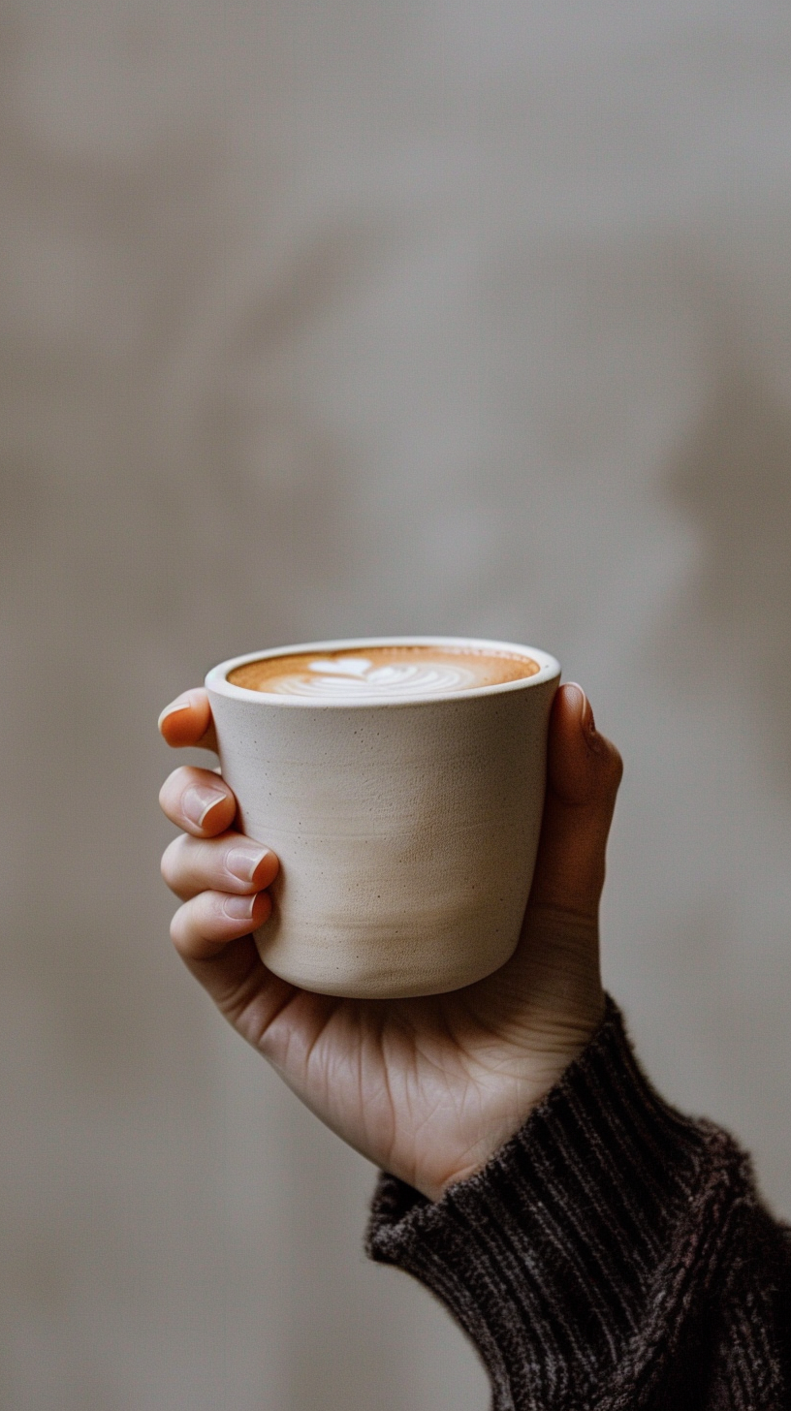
Give me the width of the white ceramic mug, please. In mm, please.
approx. 86 millimetres
Estimate the camera's range to the white ceramic mug. In mm, please.
approx. 445 millimetres
What length does the cup rim have in mm?
approx. 89 millimetres
